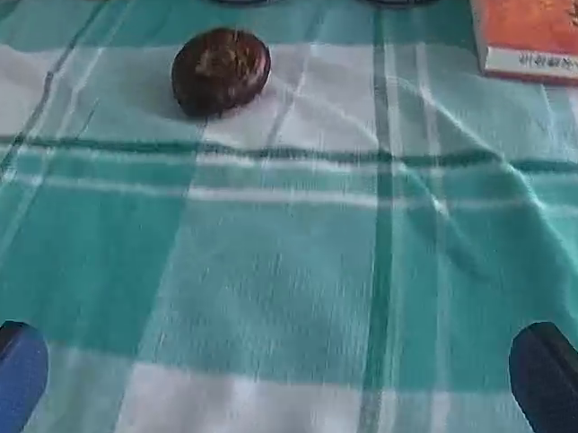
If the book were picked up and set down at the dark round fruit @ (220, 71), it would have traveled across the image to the left.
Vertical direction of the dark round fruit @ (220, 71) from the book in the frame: down
